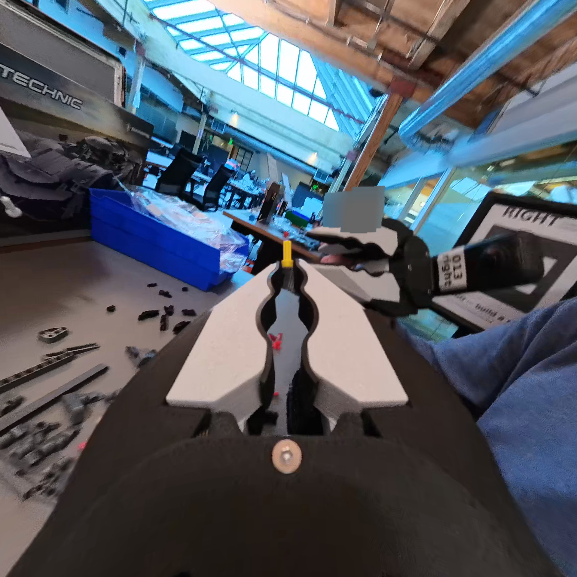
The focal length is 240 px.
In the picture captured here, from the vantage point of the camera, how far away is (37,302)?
0.307 meters

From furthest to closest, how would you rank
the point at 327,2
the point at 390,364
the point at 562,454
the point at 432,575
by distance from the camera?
the point at 327,2 → the point at 562,454 → the point at 390,364 → the point at 432,575

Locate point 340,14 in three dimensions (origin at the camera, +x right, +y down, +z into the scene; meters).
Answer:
(0.684, -3.641, 3.214)

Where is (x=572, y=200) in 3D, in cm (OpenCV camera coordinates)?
(299.8, -93.1, 255.4)

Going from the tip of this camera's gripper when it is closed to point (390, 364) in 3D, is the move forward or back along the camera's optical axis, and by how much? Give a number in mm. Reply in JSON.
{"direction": "back", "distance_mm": 79}

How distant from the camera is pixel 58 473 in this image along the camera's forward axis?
0.571ft

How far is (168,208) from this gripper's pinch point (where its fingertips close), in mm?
503

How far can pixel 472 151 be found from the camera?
3.365 meters

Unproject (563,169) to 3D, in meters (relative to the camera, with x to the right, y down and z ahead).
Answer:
(2.935, -1.266, 2.585)

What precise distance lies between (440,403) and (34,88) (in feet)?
1.906

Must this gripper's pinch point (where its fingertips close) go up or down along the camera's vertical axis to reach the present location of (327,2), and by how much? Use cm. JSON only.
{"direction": "up", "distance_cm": 372.2}

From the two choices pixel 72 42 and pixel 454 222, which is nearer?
pixel 72 42

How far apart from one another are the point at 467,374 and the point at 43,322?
0.586 m

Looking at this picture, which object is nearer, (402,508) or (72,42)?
(402,508)

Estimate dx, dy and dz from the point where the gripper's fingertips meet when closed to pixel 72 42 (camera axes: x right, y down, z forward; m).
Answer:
(-0.520, -0.576, 0.431)

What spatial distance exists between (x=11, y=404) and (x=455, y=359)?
1.784 feet

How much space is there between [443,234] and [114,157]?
417.6 cm

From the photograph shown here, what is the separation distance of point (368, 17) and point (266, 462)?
487.1 centimetres

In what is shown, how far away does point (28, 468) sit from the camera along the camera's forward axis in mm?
173

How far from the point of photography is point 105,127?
47.4 cm

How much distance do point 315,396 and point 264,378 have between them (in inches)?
0.63

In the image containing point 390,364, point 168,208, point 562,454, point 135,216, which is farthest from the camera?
point 168,208

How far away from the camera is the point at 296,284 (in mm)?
128

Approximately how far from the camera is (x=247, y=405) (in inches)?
2.76

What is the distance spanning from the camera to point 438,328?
10.098 feet

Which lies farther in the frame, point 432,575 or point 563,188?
point 563,188

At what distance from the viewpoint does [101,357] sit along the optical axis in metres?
0.278
